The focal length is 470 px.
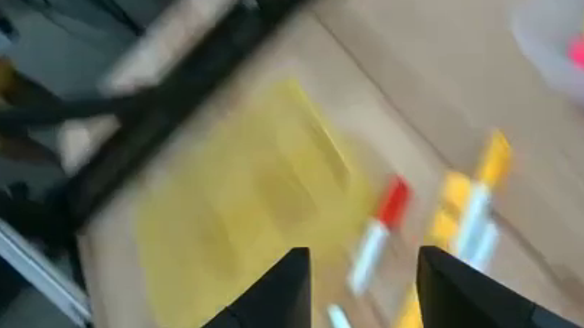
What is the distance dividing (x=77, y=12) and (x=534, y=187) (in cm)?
149.3

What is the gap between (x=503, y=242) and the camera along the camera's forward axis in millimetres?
287

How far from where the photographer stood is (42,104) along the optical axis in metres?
0.458

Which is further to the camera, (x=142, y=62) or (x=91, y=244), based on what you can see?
(x=142, y=62)

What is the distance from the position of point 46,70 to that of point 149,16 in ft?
2.615

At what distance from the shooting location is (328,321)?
1.108 feet

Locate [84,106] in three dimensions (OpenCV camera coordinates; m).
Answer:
(-0.196, -0.054, 0.467)

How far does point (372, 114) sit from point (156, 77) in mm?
311

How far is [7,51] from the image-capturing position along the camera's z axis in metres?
1.532

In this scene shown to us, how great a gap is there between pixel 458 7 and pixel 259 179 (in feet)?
0.732

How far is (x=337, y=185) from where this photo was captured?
0.380m

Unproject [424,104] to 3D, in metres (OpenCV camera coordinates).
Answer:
(0.103, -0.046, 0.361)

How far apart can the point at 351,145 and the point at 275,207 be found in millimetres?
86

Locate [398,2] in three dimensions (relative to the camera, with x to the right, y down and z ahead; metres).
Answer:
(0.095, -0.143, 0.418)

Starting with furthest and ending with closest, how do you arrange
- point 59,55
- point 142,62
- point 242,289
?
1. point 59,55
2. point 142,62
3. point 242,289

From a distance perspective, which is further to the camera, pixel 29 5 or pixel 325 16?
pixel 29 5

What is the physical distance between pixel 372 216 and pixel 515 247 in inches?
4.15

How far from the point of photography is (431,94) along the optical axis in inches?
14.21

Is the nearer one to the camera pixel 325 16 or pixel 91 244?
pixel 325 16

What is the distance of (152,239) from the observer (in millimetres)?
491

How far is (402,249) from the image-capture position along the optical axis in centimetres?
32.6

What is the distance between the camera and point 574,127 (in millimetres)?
288

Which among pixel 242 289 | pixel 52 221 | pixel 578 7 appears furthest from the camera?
pixel 52 221
